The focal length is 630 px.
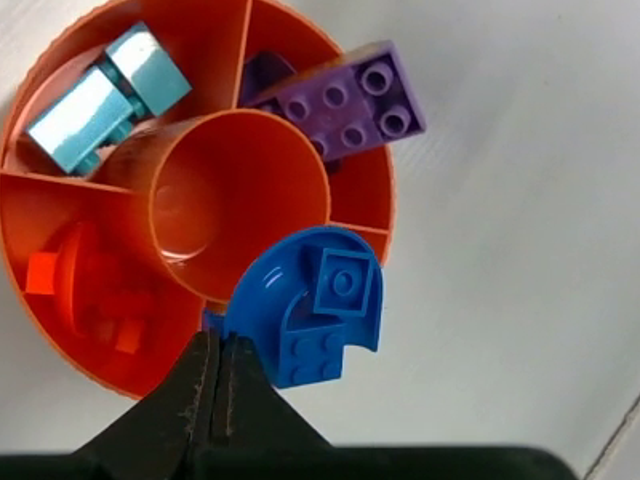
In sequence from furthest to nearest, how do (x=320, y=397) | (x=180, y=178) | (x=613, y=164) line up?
1. (x=613, y=164)
2. (x=320, y=397)
3. (x=180, y=178)

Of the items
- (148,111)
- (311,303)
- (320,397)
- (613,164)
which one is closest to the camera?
(311,303)

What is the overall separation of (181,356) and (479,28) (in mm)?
325

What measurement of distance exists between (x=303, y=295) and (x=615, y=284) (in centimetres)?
37.7

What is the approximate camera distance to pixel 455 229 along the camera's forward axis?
1.284ft

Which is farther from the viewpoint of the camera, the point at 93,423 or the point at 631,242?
the point at 631,242

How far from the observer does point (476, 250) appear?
1.315ft

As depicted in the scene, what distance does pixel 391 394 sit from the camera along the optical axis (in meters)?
0.381

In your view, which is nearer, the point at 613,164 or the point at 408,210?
the point at 408,210

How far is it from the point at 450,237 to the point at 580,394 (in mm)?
168

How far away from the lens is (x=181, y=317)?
236 mm

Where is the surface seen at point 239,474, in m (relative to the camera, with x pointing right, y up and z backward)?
(-0.004, -0.012, -0.032)

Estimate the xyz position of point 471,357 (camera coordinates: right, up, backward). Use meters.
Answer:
(0.095, -0.075, -0.408)

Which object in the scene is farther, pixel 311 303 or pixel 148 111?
pixel 148 111

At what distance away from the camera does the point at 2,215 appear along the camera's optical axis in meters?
0.194

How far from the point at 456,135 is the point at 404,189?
0.048 m

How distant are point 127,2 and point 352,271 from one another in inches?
4.73

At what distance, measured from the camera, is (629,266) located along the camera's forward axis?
471 mm

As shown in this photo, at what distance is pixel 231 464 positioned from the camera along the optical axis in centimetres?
3.3

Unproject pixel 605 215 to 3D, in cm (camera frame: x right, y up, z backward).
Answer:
(19.5, 1.6, -45.3)

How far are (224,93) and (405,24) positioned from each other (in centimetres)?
17.3

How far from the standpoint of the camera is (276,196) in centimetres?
24.0

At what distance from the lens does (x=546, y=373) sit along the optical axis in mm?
442
